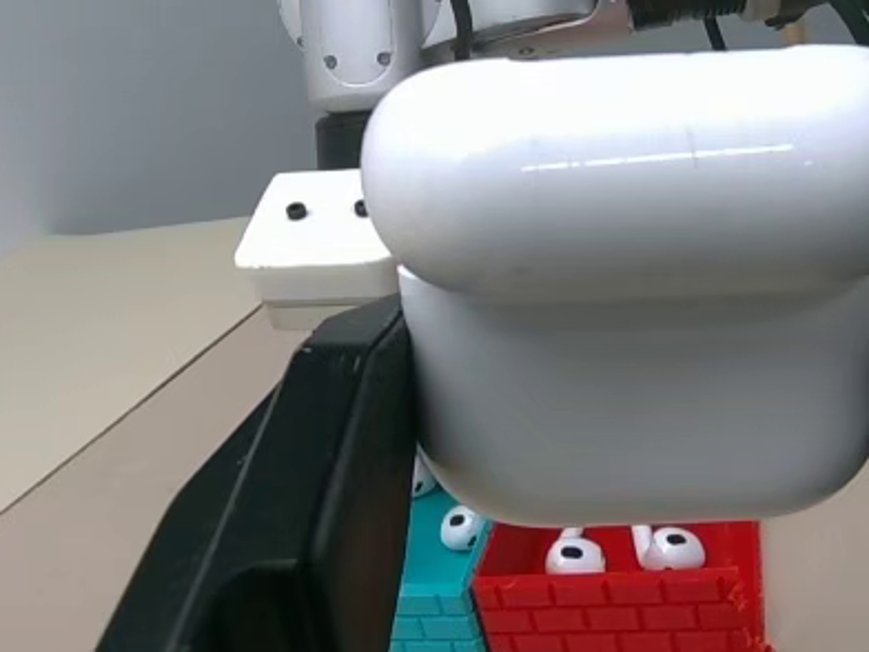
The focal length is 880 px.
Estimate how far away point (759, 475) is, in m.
0.088
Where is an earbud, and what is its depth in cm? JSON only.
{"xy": [661, 551], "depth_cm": 24.9}
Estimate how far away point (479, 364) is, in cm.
8.6
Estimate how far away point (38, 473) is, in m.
0.407
